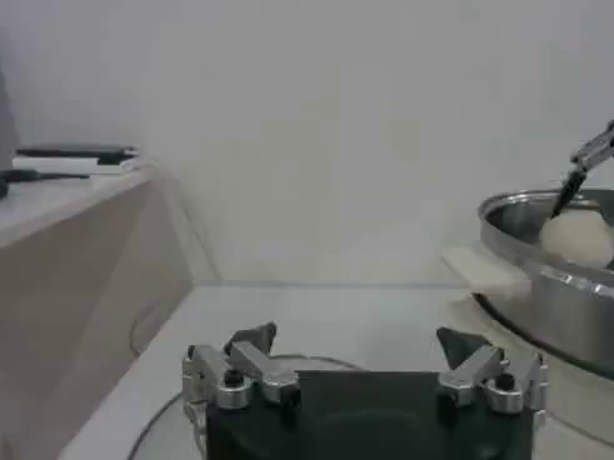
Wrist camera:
- How much extra depth does the spot at x=235, y=78 have over the spot at x=100, y=440 in cm?
- About 23.7cm
- between the spot at x=276, y=21 and the spot at x=305, y=261 which is further from camera
- The spot at x=305, y=261
- Looking at this photo, what's the depth of the spot at x=40, y=423 in cm?
- About 94.0cm
